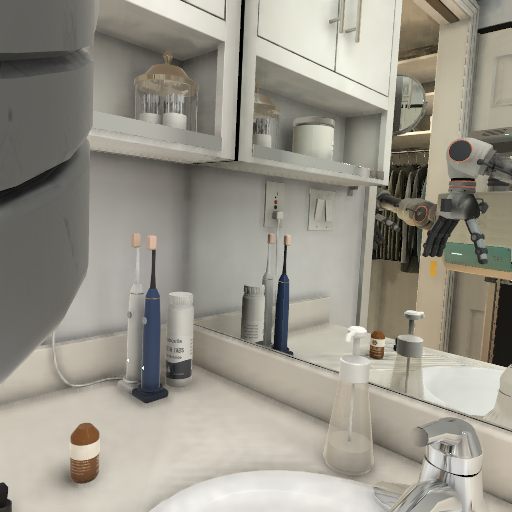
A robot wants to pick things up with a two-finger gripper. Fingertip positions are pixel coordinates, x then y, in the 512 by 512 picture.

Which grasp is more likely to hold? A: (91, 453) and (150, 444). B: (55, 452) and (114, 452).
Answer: B

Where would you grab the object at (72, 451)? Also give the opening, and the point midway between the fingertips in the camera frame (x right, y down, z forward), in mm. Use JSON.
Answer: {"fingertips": [[53, 458], [115, 448]], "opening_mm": 68, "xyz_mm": [-198, 228, 506]}

